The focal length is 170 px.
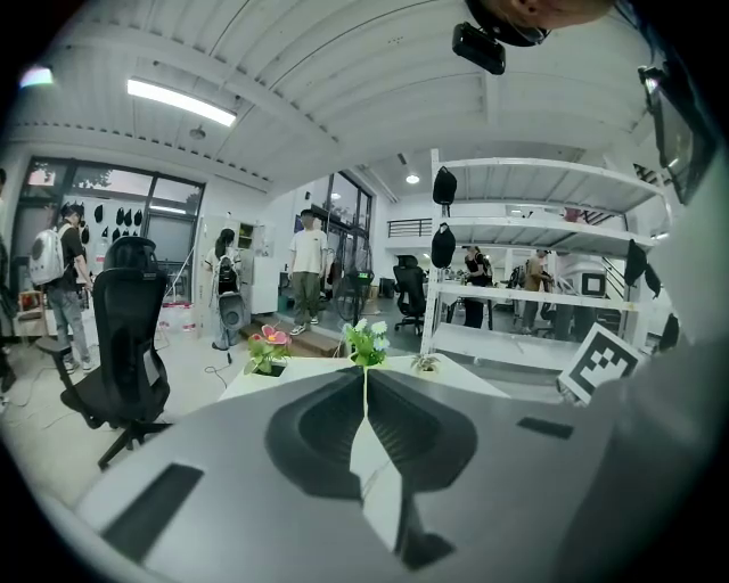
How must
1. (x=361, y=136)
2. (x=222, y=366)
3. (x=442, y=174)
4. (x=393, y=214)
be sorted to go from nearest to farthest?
(x=442, y=174) < (x=222, y=366) < (x=361, y=136) < (x=393, y=214)

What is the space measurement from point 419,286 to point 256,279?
102.44 inches

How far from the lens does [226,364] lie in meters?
1.526

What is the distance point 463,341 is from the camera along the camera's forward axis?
3.453 feet

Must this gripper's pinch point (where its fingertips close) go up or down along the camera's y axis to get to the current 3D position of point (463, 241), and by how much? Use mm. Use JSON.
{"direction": "up", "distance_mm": 476}

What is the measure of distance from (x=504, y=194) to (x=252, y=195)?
12.637ft

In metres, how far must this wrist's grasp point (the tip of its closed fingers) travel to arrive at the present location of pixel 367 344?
0.283

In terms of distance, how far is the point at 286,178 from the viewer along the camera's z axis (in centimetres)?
269.0

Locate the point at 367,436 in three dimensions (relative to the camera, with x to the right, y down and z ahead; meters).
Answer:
(0.005, 0.261, 0.245)

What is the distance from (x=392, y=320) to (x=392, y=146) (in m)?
2.691

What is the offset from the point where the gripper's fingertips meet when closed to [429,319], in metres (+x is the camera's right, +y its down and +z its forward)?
(0.398, 0.141, 0.908)

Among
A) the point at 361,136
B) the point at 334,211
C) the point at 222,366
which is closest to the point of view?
the point at 222,366

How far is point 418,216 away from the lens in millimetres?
6603

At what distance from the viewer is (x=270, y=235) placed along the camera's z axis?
284.9 centimetres

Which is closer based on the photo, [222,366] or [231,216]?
[222,366]

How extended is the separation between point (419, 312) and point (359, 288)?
114.5cm

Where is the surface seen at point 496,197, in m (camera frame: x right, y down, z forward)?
(1.185, -0.820, 1.216)

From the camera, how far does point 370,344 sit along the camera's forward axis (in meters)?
0.381

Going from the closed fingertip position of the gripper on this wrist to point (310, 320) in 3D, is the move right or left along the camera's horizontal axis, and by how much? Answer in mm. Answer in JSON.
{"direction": "left", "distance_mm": 868}

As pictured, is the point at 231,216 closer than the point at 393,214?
Yes

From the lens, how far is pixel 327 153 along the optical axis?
2039mm

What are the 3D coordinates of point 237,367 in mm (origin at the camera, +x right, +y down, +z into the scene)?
(-1407, 878, 1546)

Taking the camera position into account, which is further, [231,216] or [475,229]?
[231,216]

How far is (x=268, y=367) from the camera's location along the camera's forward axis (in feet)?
1.020

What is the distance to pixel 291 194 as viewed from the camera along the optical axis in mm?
3468

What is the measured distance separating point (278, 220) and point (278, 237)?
1.231 feet

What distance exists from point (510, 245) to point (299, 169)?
317.2cm
